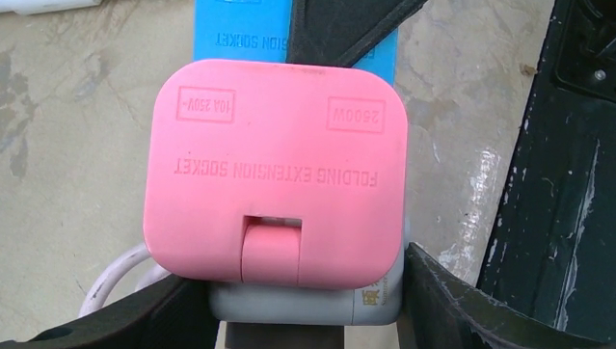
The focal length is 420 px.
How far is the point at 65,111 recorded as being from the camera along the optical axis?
355 millimetres

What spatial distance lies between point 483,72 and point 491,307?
1.046 ft

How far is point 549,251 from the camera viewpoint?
30.6cm

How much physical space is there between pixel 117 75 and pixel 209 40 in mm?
270

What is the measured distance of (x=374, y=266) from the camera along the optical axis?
0.097 metres

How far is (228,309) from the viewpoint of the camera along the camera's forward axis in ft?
0.387

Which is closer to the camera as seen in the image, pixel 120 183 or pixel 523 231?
pixel 523 231

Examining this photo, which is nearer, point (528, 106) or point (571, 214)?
point (571, 214)

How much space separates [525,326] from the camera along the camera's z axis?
72 millimetres

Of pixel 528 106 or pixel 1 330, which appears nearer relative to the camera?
pixel 1 330

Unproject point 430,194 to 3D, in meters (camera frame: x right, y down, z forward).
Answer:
(0.099, 0.016, 0.326)

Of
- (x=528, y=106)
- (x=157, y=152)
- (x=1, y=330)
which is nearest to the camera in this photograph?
(x=157, y=152)

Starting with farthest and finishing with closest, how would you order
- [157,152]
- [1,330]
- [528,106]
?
[528,106]
[1,330]
[157,152]

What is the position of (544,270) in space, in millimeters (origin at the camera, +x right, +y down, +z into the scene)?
(182, 74, 302)

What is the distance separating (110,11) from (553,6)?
1.332 feet

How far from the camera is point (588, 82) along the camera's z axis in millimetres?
340

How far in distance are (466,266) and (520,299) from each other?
4.5 cm

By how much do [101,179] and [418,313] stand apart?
0.302 metres

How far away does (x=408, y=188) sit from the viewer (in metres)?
0.328

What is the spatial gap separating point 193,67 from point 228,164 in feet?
0.082

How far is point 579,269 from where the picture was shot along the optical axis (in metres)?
0.300

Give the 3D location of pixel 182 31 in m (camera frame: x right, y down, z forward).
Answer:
(-0.109, -0.125, 0.374)

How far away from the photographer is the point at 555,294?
0.971 ft
